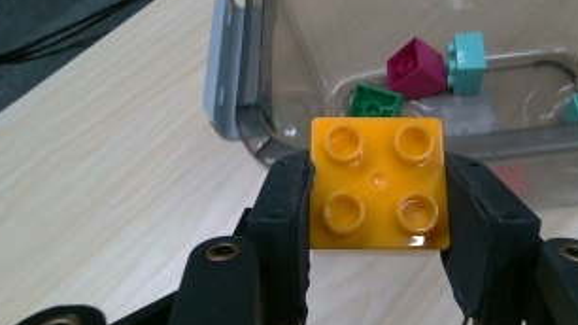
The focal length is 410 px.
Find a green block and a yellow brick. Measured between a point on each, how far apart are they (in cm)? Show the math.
Green block: at (374, 102), depth ≈ 28.9 cm
Yellow brick: at (376, 195), depth ≈ 9.7 cm
Gap in the image plane ≈ 5.4 cm
Depth gap = 28.9 - 9.7 = 19.2 cm
Straight-line distance = √(gap in the image plane² + depth gap²) = √(5.4² + 19.2²) = 19.9 cm
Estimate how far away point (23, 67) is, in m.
1.32
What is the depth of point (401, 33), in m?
0.30
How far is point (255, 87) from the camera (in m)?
0.18
